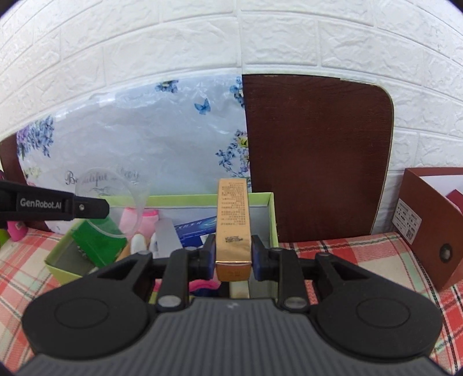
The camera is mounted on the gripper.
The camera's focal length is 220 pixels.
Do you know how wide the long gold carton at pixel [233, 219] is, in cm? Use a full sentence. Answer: Width-wise, the long gold carton at pixel [233, 219] comes in at 2.1 cm.
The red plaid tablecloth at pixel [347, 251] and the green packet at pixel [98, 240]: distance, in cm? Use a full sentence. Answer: In the real scene, the red plaid tablecloth at pixel [347, 251] and the green packet at pixel [98, 240] are separated by 34.5 cm, point to point.
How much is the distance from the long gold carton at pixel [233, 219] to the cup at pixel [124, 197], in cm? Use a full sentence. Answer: The actual distance between the long gold carton at pixel [233, 219] and the cup at pixel [124, 197] is close to 23.4 cm.
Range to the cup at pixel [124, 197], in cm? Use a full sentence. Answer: Relative to the camera, the cup at pixel [124, 197] sits at a depth of 30.4 cm.
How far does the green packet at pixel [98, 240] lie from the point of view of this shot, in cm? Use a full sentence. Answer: The range from the camera to the green packet at pixel [98, 240] is 23.1 cm.
